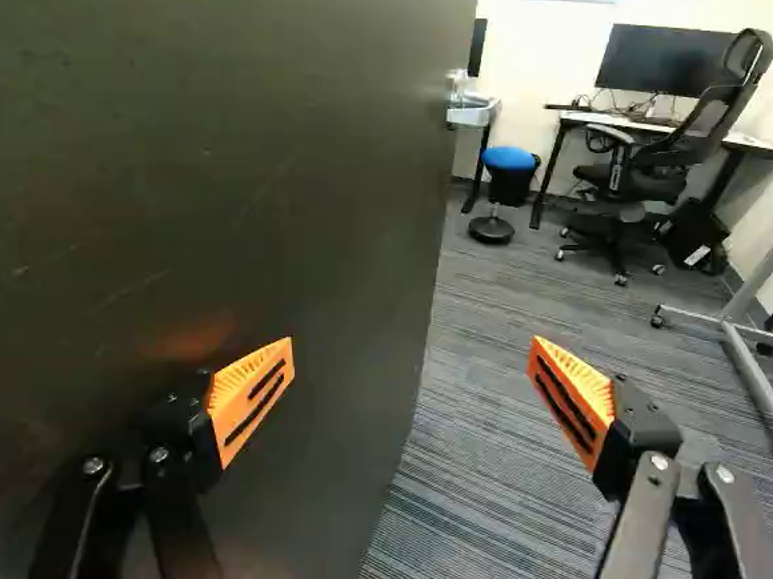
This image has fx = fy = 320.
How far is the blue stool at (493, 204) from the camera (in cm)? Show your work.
True span ≈ 60.9 cm
Endpoints: (480, 241), (515, 148)
Span in the image = sqrt((515 - 480)^2 + (241 - 148)^2) = 99 px
Distance from the camera = focal length * true span / span in the image = 320 * 60.9 / 99 = 196.8 cm
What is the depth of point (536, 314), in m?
1.60
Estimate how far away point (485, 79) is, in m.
2.55
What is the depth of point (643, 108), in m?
2.17
